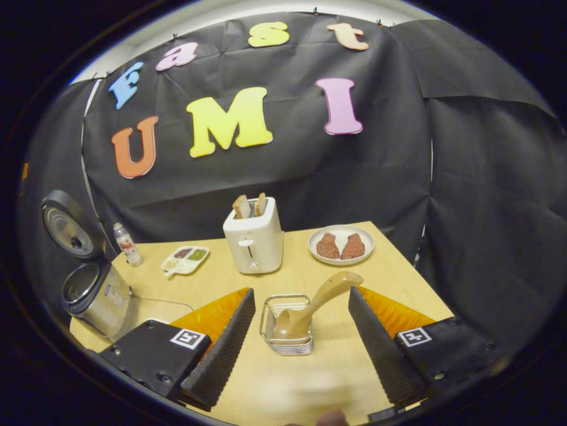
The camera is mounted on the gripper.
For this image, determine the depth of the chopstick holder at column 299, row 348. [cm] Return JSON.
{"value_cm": 22.6}

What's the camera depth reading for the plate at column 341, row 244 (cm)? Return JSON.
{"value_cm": 55.8}

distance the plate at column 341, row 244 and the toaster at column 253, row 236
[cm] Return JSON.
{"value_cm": 27.7}

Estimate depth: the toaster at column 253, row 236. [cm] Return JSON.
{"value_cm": 44.6}

